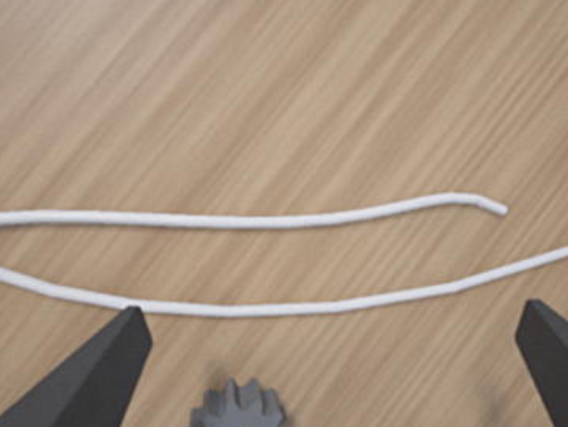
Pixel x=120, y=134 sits 14 cm from the camera.
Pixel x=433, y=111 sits 16 cm from the camera.
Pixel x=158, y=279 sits 15 cm from the camera.
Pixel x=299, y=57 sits 15 cm from the camera.
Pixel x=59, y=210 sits 14 cm from the camera.
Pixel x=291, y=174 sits 15 cm from the camera.
